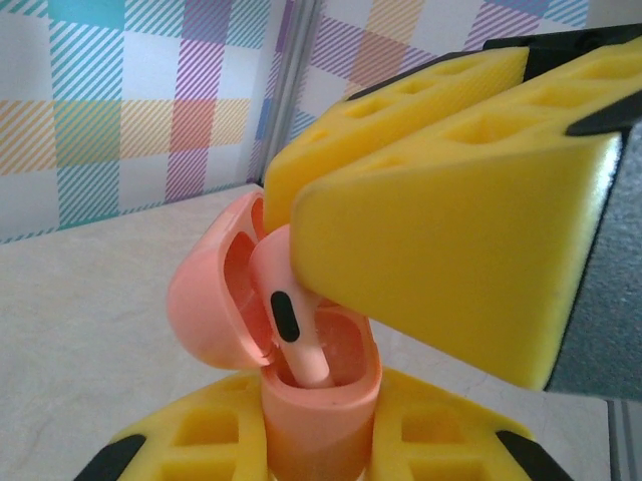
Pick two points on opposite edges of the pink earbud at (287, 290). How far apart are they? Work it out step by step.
Physical size ≈ 2.6 cm
Opposite edges: (267, 235), (322, 386)
Size in the image = √((322 − 267)² + (386 − 235)²) = 161 px
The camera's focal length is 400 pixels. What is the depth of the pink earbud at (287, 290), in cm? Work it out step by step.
Depth = focal length × physical size / size in the image = 400 × 2.6 / 161 = 6.5 cm
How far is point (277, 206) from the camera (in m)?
0.07
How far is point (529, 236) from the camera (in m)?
0.04
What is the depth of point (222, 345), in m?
0.06
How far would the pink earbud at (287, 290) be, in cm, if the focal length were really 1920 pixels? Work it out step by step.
Depth = focal length × physical size / size in the image = 1920 × 2.6 / 161 = 31.0 cm
